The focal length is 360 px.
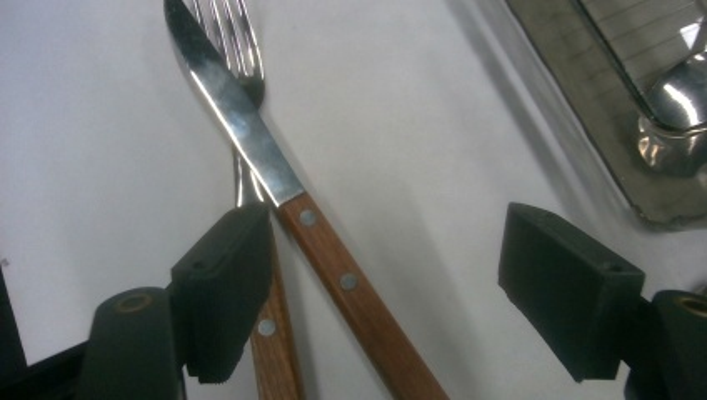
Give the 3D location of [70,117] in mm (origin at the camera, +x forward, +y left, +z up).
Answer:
(153, 120, 35)

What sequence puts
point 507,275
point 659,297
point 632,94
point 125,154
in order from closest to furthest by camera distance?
point 659,297 < point 507,275 < point 632,94 < point 125,154

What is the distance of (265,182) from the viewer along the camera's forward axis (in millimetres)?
139

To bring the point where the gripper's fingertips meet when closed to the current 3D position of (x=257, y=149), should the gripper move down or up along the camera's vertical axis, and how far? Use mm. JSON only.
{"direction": "up", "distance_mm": 26}

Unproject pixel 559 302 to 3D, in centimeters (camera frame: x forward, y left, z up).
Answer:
(7.7, -4.4, -2.2)

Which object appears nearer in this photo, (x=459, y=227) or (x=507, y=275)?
(x=507, y=275)

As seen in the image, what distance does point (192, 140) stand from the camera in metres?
0.151

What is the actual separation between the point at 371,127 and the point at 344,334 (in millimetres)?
84

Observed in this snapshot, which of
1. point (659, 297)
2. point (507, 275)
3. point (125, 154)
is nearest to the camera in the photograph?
point (659, 297)

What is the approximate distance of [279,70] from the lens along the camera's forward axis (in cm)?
15.7

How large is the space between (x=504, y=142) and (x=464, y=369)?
0.092 meters

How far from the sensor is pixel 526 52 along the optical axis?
0.158 m

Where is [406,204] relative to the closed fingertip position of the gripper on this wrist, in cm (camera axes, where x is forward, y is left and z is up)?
(3.5, -1.3, 0.5)

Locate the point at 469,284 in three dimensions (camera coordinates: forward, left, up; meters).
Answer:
(0.142, -0.046, -0.033)

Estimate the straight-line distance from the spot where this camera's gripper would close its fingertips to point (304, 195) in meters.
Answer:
0.036

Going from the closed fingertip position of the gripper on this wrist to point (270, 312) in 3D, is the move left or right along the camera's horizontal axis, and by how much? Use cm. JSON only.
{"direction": "left", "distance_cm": 3.8}

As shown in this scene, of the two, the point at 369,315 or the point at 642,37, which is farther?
the point at 642,37

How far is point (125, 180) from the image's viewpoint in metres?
0.148

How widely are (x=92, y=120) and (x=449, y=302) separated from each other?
0.543 feet

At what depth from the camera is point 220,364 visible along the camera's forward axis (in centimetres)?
6.4

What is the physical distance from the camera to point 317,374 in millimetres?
136

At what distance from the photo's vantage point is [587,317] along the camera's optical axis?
69mm

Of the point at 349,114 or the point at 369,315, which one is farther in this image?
the point at 349,114

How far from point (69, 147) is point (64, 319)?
69mm

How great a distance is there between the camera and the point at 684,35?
15.7cm

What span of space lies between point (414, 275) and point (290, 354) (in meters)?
0.054

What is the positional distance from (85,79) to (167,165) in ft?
0.182
